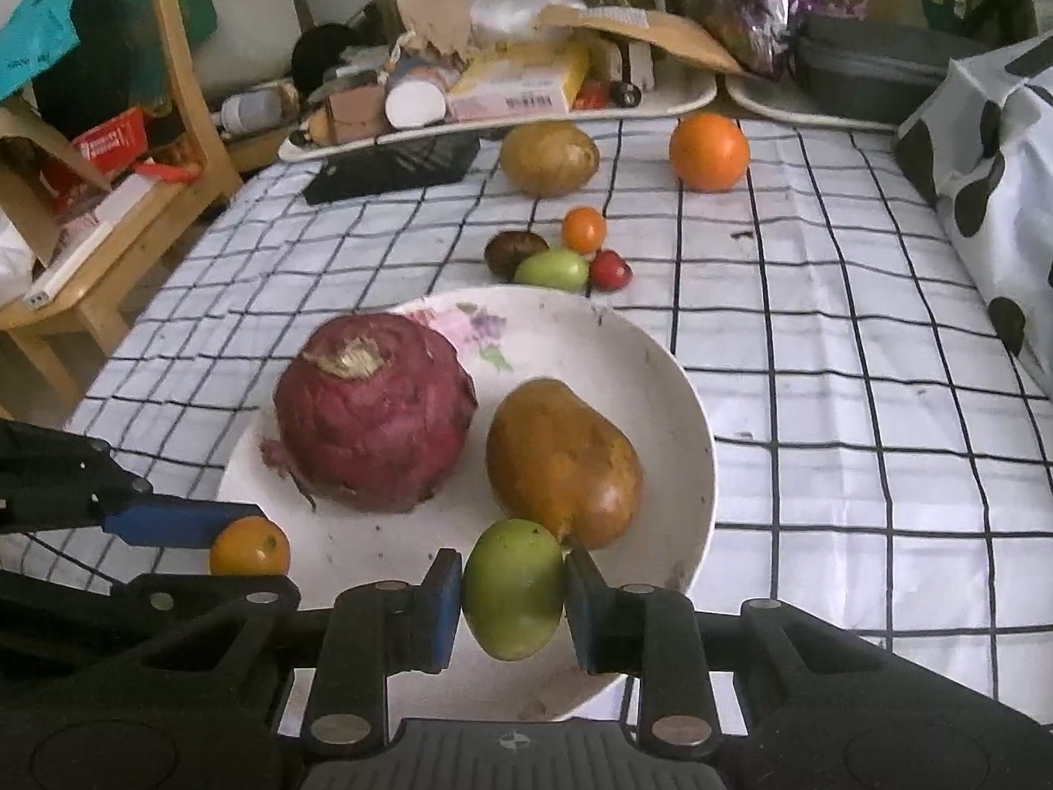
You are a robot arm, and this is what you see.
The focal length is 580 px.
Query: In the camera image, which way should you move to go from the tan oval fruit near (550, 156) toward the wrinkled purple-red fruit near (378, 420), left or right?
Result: left
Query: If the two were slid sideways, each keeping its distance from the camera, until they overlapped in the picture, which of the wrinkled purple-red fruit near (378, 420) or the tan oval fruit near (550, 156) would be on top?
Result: the wrinkled purple-red fruit
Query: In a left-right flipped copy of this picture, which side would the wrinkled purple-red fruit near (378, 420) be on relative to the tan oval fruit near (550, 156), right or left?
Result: right
